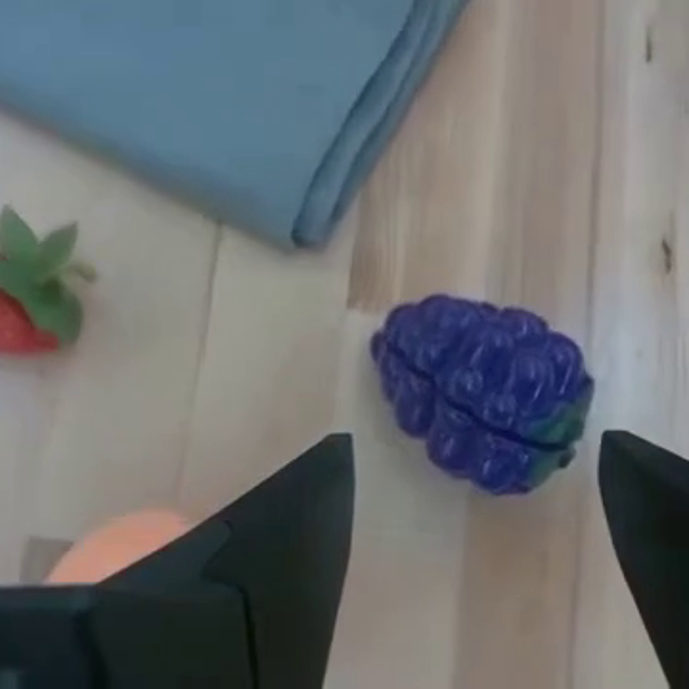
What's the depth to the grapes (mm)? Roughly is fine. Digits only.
150
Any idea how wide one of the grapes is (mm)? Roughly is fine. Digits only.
63
